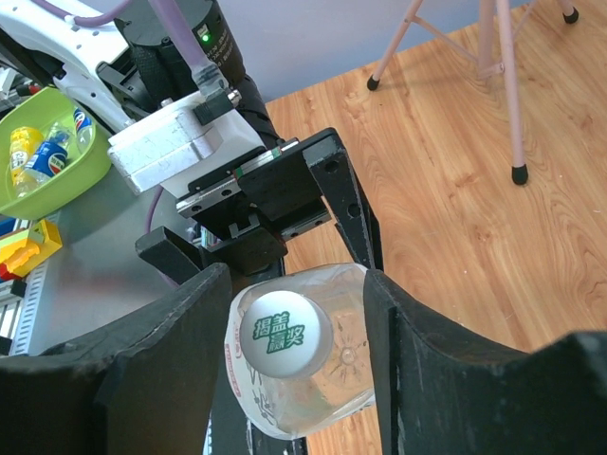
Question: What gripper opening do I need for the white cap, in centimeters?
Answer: 3.1

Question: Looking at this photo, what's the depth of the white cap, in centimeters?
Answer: 13.4

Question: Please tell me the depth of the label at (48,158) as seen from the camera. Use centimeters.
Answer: 86.8

